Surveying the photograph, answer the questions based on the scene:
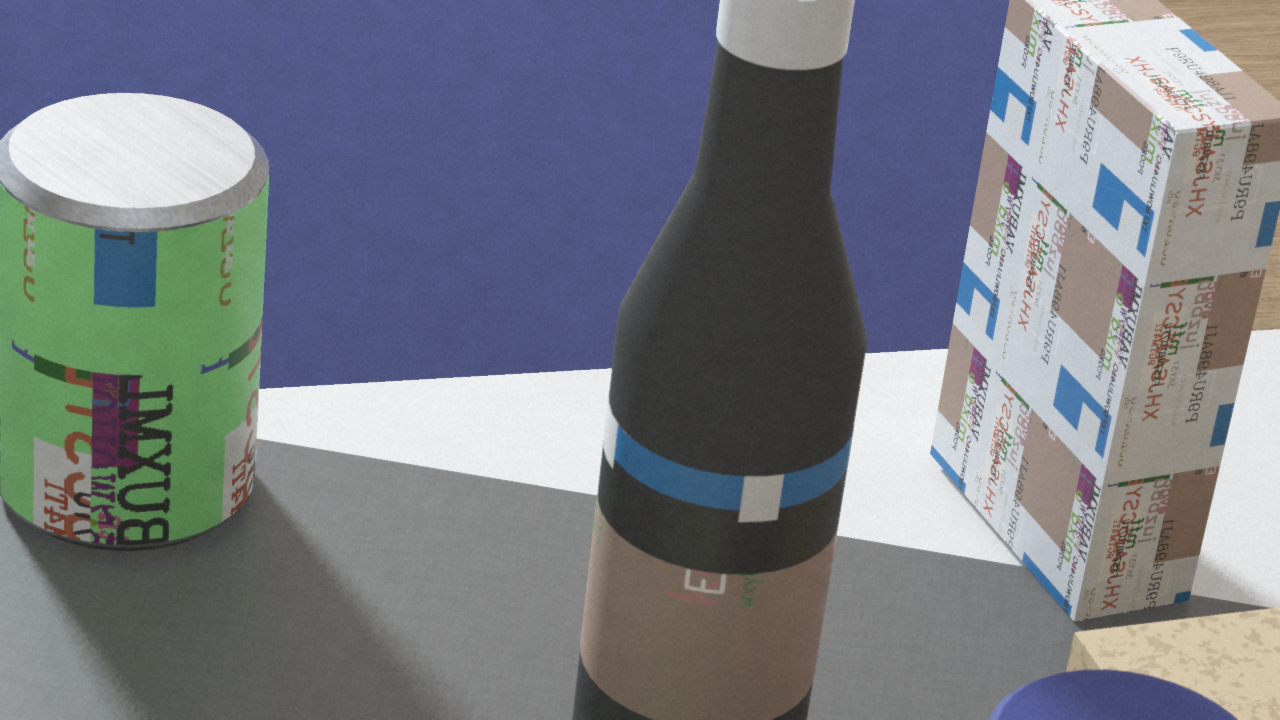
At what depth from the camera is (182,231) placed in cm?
85.0

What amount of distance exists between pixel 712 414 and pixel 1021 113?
20.3 centimetres

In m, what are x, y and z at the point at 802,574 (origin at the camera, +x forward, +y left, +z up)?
(0.780, -0.039, -0.052)

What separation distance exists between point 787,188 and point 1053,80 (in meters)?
0.18

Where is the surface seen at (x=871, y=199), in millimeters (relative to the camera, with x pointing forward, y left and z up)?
(1391, -100, 69)

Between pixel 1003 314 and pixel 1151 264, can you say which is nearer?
pixel 1151 264

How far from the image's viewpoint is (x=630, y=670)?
0.79 metres

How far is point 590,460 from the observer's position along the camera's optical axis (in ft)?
3.19

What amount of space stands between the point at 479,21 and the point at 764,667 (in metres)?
0.56

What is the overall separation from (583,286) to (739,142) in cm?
64.7

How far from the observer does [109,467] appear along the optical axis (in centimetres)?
88.3

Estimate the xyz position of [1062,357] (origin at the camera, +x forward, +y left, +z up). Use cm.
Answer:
(90.6, -11.9, 0.1)

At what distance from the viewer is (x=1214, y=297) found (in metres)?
0.87

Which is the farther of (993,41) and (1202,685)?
(993,41)

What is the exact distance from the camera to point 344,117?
1300 millimetres

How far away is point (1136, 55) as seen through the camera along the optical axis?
87.5 cm

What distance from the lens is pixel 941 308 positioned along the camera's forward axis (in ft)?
4.70

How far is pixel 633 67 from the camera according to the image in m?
1.32

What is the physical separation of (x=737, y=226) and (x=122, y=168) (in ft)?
0.68

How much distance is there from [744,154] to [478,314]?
0.65 meters

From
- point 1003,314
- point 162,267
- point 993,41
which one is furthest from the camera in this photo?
point 993,41

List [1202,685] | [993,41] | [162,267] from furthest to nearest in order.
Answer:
1. [993,41]
2. [162,267]
3. [1202,685]

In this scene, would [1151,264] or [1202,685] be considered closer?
[1202,685]
